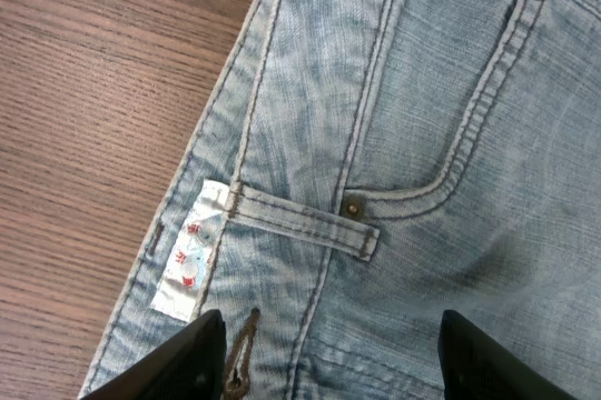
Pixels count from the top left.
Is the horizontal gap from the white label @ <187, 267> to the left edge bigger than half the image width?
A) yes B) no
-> B) no
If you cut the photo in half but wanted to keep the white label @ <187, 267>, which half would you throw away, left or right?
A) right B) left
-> A) right
